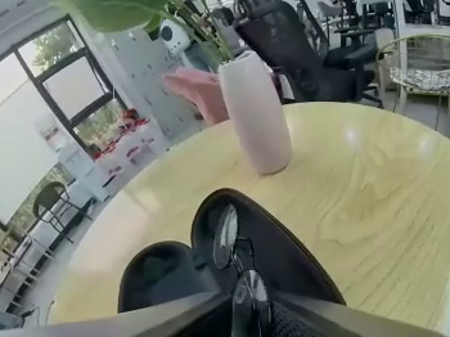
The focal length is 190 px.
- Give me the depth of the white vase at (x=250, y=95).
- ~0.169 meters
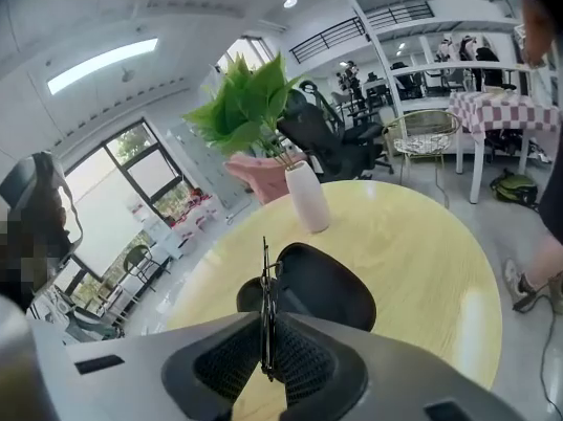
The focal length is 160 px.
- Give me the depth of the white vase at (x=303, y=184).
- ~0.244 meters
